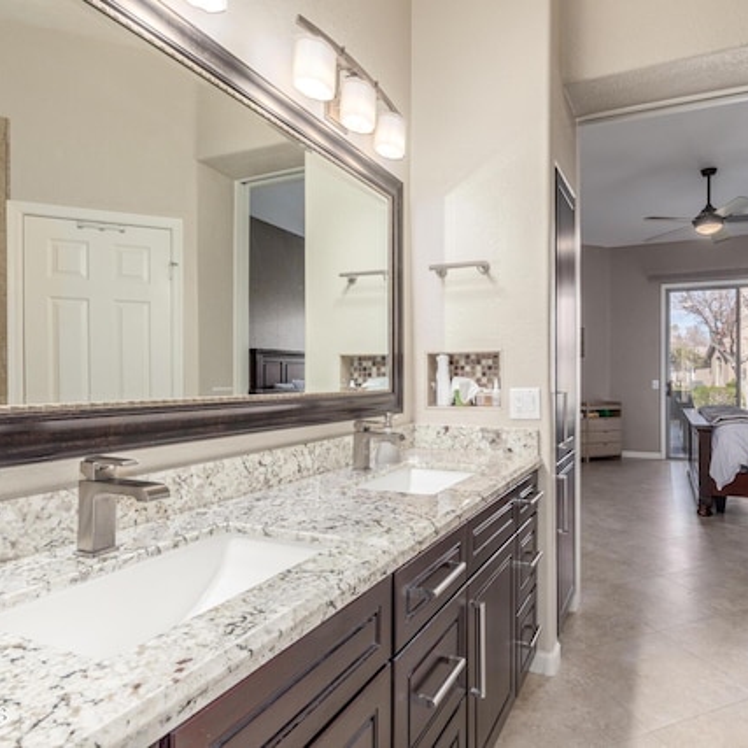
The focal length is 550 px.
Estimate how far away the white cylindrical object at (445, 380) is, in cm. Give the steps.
Edge pixels: (444, 354), (444, 406)
True size ~ 23.3 cm
Size in pixels = 406 - 354 = 52 px
Distance from the camera = focal length * true size / size in pixels = 550 * 23.3 / 52 = 246.4 cm
